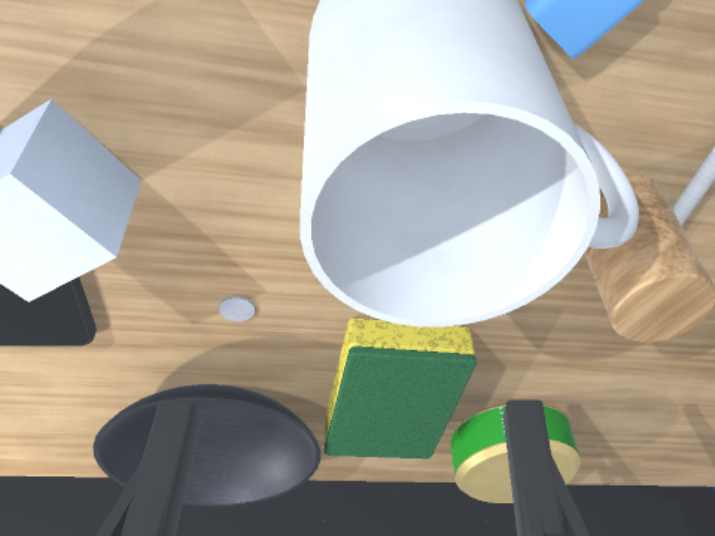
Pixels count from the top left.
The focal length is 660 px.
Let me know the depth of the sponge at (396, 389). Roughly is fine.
37 cm.
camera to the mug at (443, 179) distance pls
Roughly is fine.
26 cm.
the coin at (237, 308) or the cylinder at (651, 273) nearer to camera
The cylinder.
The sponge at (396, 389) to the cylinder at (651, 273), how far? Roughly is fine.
16 cm.
